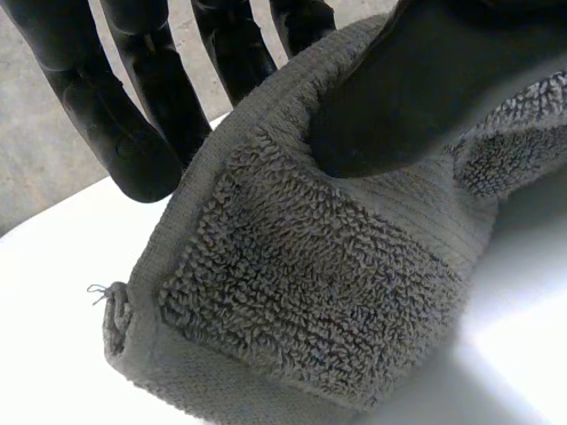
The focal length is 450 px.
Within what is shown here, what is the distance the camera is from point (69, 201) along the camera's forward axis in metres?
0.660

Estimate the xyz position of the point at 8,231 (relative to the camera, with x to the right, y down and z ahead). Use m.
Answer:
(-0.422, 0.029, 0.678)

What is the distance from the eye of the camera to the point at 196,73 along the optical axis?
67.1cm

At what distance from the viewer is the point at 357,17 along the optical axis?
2.302 ft

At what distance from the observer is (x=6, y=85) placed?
2.006ft

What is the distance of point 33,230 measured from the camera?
0.616 meters

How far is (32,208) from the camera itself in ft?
2.220

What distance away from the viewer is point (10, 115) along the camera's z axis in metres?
0.626

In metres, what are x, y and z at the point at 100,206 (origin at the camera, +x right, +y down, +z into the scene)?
(-0.240, -0.008, 0.582)

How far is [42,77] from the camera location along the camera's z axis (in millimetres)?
620

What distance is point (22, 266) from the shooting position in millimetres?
503
